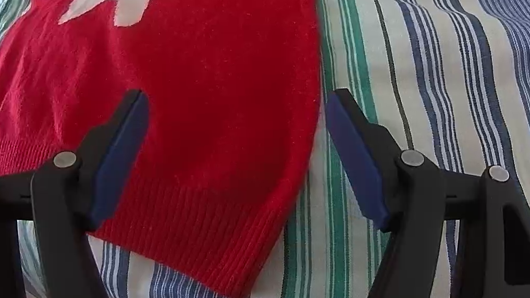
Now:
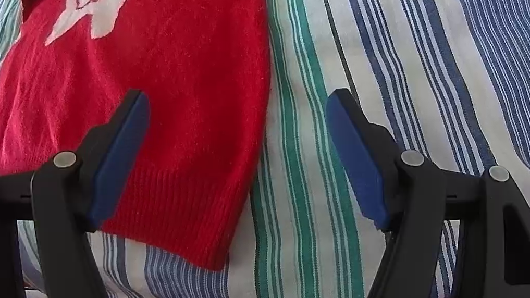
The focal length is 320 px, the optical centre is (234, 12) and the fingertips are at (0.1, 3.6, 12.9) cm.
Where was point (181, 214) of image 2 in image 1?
[205, 235]
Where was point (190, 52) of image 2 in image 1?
[232, 60]
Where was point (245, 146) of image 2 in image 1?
[289, 171]
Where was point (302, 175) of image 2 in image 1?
[344, 207]
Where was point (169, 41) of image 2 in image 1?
[207, 45]
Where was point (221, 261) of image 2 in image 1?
[247, 291]
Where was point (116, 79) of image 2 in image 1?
[141, 76]
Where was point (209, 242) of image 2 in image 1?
[237, 270]
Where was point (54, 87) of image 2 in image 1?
[64, 71]
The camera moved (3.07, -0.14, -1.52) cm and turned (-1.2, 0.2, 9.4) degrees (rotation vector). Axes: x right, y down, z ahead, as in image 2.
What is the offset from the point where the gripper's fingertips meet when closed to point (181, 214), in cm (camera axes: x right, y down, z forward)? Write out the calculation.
Match in image 1: (205, 235)
Lens distortion: too large to triangulate
Depth ~ 14.2 cm
Right of the camera ~ -2.8 cm
Down from the camera ~ 10.6 cm
Offset = (right, down, depth) - fingertips = (-2.8, 10.6, 14.2) - (0.1, 3.6, 12.9) = (-2.9, 7.0, 1.3) cm
Between the fingers? no
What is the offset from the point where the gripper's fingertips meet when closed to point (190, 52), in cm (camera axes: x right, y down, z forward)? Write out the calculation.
Match in image 1: (232, 60)
Lens distortion: small
With the camera's turn undone = (232, 60) rotated by (1.2, -0.2, -9.4) degrees = (238, 53)
Disparity in x = 238 - 190 = 48 px
Pixels from centre = 238 - 234 = 4 px
Depth = (focal length * move right - pixels from centre * move ahead) / disparity = (320 * 3.07 - 4 * (-1.52)) / 48 = (982.4 - (-6.08)) / 48 = 988.48 / 48 = 20.6 cm
Right of the camera = (x - centre x) * depth / focal length = (190 - 234) * 20.6 / 320 = -2.8 cm
Down from the camera = (y - centre y) * depth / focal length = (52 - 12) * 20.6 / 320 = 2.6 cm
Offset = (right, down, depth) - fingertips = (-2.8, 2.6, 20.6) - (0.1, 3.6, 12.9) = (-2.9, -1.0, 7.7) cm
Between the fingers? no
